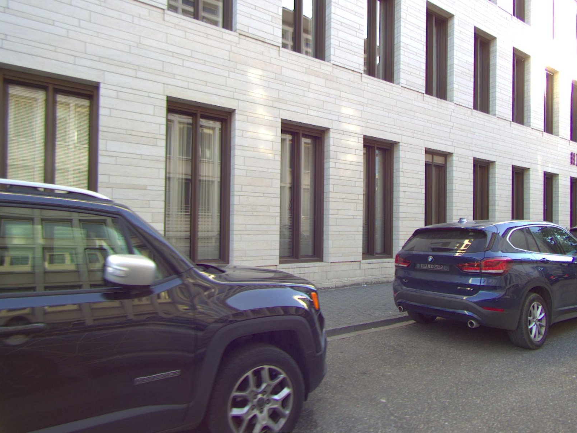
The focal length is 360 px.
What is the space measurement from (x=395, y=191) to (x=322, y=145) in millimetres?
2574

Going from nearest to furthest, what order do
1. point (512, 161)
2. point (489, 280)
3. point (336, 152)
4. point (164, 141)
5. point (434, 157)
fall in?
point (489, 280), point (164, 141), point (336, 152), point (434, 157), point (512, 161)

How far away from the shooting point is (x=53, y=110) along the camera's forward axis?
5718mm

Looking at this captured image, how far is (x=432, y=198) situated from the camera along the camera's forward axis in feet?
37.0

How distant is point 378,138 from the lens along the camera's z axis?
9516 mm

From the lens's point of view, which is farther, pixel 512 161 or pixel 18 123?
pixel 512 161

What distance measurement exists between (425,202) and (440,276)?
21.7 feet

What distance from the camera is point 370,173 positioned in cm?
943

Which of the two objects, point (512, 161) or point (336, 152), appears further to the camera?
point (512, 161)

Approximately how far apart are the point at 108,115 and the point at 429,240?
5353 millimetres

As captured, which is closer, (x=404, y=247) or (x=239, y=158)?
(x=404, y=247)

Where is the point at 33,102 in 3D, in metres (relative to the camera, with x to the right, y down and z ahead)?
(-4.07, -1.74, 5.62)

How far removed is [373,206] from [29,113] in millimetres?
7876

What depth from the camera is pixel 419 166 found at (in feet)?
33.2

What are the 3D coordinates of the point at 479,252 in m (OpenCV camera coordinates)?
(2.33, 0.42, 4.36)

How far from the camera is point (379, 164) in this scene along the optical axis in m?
9.97

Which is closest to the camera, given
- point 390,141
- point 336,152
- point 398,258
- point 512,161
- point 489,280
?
point 489,280

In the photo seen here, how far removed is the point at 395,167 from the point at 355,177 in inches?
67.6

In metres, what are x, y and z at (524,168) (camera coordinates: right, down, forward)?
(8.93, -1.75, 13.59)

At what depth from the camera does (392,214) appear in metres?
9.74

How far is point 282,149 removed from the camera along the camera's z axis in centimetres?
841

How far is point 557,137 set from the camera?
1500 centimetres

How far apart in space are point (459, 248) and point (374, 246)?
213 inches
